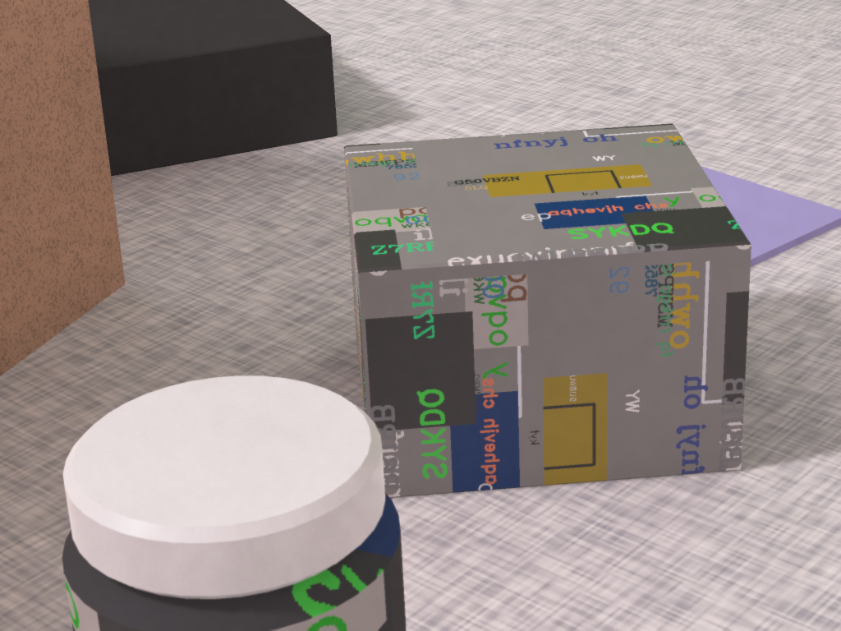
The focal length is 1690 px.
### From where this photo was taken, how far away is the jar at (232, 513)?
Measured from the camera, the jar at (232, 513) is 29.4 cm away.

### From where this photo was taken, how far away is the box at (546, 309)?
Measured from the camera, the box at (546, 309) is 47.3 cm away.

### From where this photo was taken, how far away is the spot at pixel (231, 90)?
Measured from the camera, the spot at pixel (231, 90) is 75.0 cm away.

### From where this photo was taken, how far away is the spot at pixel (41, 264)?
Measured from the camera, the spot at pixel (41, 264) is 59.0 cm away.

